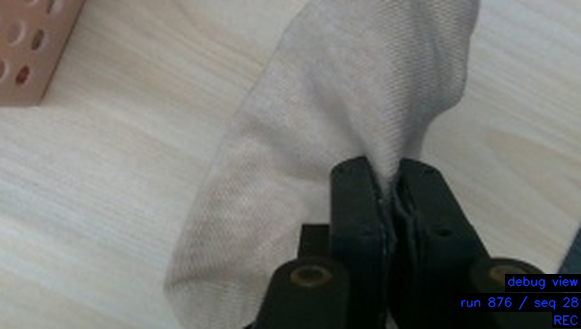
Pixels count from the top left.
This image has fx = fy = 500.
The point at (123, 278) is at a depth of 224 mm.
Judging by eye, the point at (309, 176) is 128 mm from the camera.
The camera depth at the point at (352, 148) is 114 mm.
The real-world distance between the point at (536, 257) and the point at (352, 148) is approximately 146 mm.
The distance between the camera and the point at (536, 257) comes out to 214 mm.
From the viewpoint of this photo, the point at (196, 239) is 149 mm away.
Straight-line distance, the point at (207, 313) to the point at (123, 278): 84 mm.
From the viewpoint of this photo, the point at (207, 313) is 155 mm away.
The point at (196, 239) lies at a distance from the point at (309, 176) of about 44 mm.
